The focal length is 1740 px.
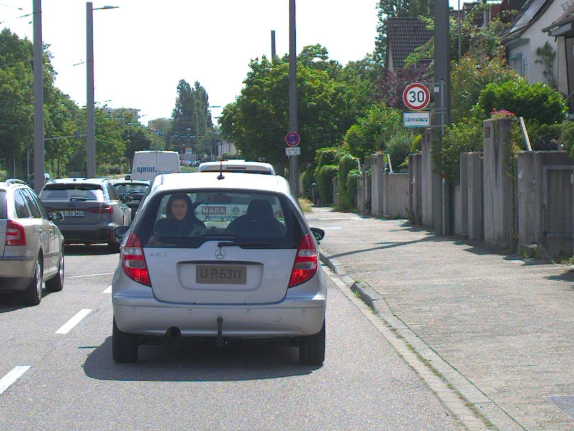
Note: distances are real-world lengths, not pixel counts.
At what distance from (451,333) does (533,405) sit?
5.34 meters

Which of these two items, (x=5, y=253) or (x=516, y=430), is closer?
(x=516, y=430)

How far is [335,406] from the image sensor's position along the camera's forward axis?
11.9m

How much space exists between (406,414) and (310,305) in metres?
2.25

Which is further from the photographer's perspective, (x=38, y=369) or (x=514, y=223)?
(x=514, y=223)

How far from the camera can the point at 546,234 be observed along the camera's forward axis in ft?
95.8

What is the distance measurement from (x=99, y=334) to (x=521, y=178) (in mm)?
15986

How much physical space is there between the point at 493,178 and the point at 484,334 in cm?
1920

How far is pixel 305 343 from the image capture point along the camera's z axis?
44.6ft

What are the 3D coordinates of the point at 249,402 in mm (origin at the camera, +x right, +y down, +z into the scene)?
(-258, 1274, 11985)

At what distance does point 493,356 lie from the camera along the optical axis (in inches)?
588

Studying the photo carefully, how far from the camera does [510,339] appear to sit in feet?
53.4

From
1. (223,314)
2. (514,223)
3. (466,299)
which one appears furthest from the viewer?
(514,223)

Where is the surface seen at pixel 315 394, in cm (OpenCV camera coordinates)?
(20, 126, 1238)

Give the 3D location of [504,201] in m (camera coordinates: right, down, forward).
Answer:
(4.17, -0.27, 33.52)

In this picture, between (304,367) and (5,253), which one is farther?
(5,253)

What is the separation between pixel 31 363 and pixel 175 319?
62.3 inches

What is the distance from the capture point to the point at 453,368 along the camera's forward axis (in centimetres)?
1426

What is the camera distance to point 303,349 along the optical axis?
13.9 meters

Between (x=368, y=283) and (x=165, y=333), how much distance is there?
10.6 m

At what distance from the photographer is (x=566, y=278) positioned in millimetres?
23251

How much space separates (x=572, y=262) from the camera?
2680cm

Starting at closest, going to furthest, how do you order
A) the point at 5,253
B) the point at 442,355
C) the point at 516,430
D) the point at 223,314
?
the point at 516,430
the point at 223,314
the point at 442,355
the point at 5,253
